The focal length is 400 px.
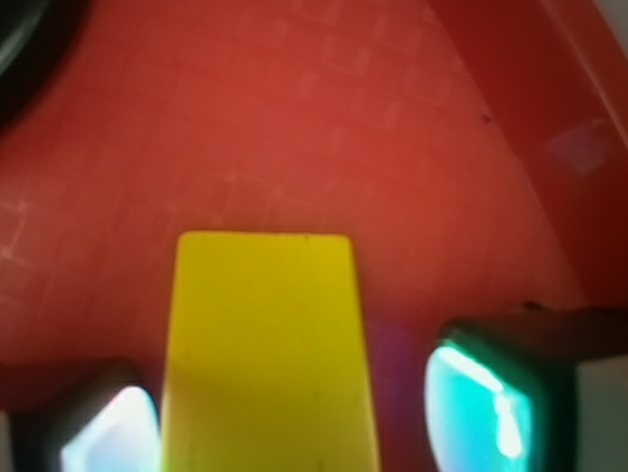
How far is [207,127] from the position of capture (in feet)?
0.265

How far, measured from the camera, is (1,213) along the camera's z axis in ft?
0.245

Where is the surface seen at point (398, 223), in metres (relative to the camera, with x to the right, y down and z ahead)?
(0.018, -0.003, 0.083)

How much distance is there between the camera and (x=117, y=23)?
0.263 feet

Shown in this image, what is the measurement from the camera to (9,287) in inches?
2.90

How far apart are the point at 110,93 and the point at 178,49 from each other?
17 mm

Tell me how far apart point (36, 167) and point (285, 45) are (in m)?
0.058

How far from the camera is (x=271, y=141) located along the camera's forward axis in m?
0.082

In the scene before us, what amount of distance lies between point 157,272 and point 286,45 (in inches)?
2.16

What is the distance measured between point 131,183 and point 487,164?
2.95 inches

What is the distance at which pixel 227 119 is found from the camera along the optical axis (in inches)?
3.21

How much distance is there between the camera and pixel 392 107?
85 mm

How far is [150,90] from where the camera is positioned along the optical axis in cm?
8.0

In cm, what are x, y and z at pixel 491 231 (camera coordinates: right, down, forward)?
(3.8, -0.1, 8.5)

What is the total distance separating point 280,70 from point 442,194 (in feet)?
0.141

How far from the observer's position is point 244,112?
0.269 ft

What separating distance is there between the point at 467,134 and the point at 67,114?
3.33 inches

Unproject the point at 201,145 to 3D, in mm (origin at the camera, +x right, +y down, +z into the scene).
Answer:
(-23, -19, 80)
